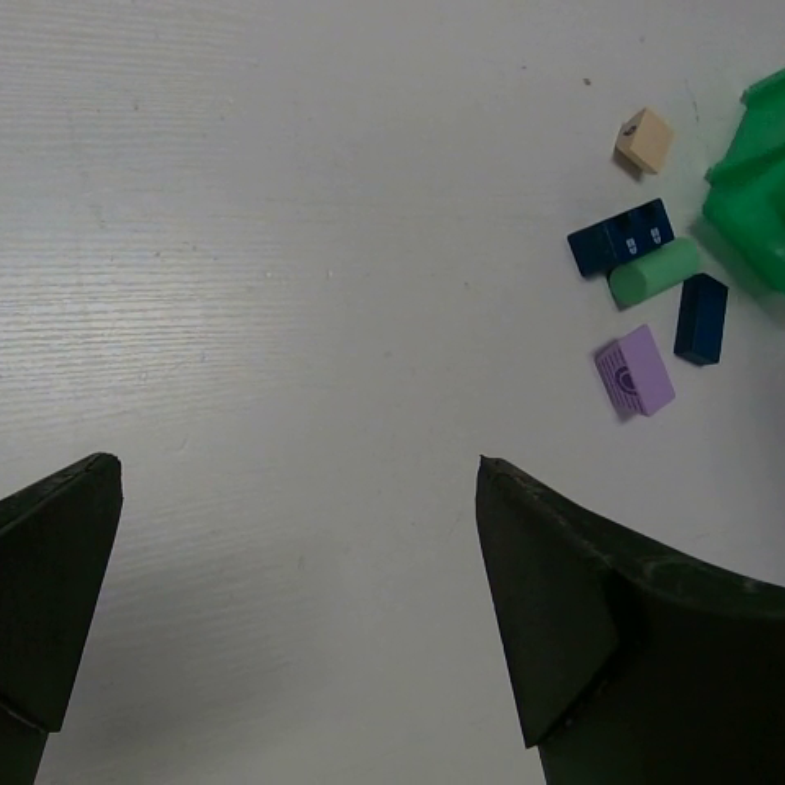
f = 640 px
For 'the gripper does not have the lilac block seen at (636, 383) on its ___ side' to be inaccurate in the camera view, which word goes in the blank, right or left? right
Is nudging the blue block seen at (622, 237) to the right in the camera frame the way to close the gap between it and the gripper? no
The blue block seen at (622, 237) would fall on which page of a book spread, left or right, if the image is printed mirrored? left
